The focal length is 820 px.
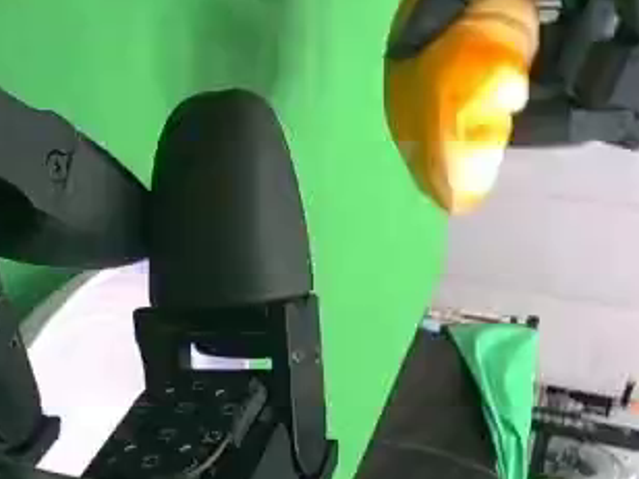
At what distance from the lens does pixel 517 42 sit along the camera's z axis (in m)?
0.325

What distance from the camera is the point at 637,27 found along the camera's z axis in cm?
32.8

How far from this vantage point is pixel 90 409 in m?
0.287

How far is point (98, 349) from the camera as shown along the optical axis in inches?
11.29

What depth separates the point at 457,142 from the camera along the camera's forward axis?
323 mm

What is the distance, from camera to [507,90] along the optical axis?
321mm

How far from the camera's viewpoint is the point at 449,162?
1.066 feet

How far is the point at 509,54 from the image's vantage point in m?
0.321

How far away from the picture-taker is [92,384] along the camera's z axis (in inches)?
11.29
